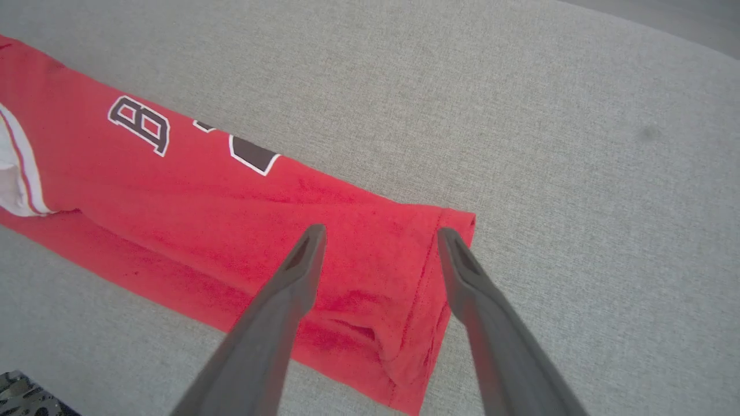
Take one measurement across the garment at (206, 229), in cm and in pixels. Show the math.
True size ≈ 12.9 cm
Edge pixels: (176, 310), (241, 139)
Apparent size = √((241 - 176)² + (310 - 139)²) = 183 px
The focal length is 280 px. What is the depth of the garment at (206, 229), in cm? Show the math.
Depth = focal length × true size / apparent size = 280 × 12.9 / 183 = 19.7 cm
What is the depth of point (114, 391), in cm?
18.6
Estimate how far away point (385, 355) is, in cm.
16.3
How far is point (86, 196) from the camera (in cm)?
20.3
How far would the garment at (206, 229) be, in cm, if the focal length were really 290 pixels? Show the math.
Depth = focal length × true size / apparent size = 290 × 12.9 / 183 = 20.4 cm
